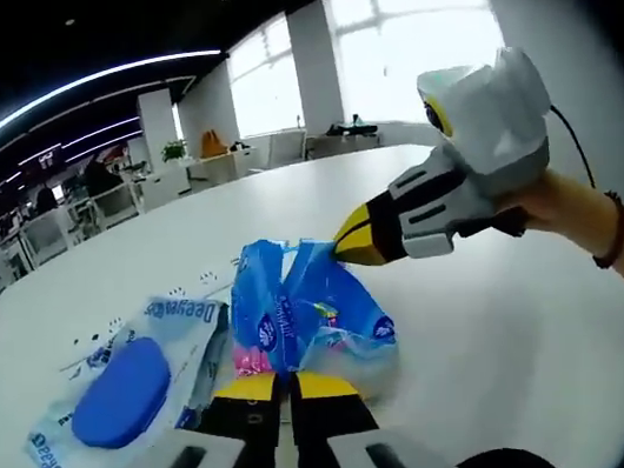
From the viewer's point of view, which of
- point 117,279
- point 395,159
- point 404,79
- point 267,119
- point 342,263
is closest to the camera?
point 342,263

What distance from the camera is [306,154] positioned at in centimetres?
251.1

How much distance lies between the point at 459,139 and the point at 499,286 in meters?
0.18

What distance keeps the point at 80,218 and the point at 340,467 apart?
3.09m

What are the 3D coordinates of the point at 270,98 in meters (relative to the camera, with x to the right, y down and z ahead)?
(-0.573, -2.026, 3.278)

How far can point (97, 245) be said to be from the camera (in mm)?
483

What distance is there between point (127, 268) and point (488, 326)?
0.48 meters

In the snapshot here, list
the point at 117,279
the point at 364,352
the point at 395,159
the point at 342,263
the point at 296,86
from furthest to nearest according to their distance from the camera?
the point at 296,86 → the point at 395,159 → the point at 117,279 → the point at 342,263 → the point at 364,352

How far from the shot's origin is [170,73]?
3662mm

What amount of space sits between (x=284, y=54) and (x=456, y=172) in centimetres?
355.2

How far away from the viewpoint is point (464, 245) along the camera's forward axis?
283mm

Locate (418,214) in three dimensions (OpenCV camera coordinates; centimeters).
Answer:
(7.2, -1.4, 15.8)

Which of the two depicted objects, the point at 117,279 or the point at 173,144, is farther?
the point at 173,144

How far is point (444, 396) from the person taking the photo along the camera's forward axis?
0.383 feet

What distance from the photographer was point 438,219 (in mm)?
144

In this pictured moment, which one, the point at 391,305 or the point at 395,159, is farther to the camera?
the point at 395,159

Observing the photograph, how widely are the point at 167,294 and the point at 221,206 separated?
13.75 inches

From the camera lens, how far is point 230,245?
358mm

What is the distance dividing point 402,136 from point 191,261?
7.179 ft

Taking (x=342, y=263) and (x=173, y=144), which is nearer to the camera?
(x=342, y=263)

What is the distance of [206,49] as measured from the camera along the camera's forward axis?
10.103 feet

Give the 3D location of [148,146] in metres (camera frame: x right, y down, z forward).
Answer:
(-3.394, -1.966, 4.267)

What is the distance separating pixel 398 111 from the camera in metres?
2.02
